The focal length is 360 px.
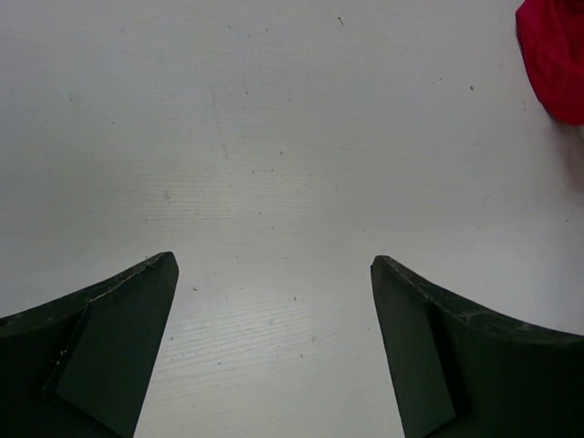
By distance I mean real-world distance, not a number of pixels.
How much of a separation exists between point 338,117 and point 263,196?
12.0 centimetres

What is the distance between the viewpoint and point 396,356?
11.7cm

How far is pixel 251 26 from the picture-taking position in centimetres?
33.2

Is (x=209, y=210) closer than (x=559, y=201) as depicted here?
Yes

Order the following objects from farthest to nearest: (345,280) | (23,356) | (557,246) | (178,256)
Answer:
1. (557,246)
2. (345,280)
3. (178,256)
4. (23,356)

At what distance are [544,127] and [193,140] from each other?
51.9 cm

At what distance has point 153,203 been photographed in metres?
0.289

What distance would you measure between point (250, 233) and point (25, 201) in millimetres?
172

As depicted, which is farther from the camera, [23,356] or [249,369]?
[249,369]

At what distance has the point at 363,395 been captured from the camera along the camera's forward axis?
0.369 m

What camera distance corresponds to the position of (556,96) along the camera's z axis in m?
0.507

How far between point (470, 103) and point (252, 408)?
17.34 inches

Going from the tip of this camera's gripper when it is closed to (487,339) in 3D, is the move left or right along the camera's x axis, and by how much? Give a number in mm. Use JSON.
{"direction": "right", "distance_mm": 42}

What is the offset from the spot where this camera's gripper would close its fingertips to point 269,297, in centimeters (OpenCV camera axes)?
(-0.9, 5.2, 18.0)

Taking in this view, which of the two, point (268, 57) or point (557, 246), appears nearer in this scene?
point (268, 57)

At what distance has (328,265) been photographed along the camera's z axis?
35.8cm

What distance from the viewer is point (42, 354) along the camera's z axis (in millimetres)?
71

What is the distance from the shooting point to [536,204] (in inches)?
20.08

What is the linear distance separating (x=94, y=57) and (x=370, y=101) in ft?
0.871

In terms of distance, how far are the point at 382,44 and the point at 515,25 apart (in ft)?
0.843

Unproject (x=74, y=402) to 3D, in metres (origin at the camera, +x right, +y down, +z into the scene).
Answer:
(-0.048, 0.041, 0.081)

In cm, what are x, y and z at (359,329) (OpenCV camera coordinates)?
(7.7, 11.1, 37.0)

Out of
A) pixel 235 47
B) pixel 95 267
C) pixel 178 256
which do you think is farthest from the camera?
pixel 235 47

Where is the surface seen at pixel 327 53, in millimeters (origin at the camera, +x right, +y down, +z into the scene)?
(43, -174, 367)

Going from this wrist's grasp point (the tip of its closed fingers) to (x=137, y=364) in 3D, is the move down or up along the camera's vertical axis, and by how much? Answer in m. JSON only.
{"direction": "down", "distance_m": 0.029}

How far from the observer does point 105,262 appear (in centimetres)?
27.3

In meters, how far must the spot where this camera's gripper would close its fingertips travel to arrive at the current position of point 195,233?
0.169
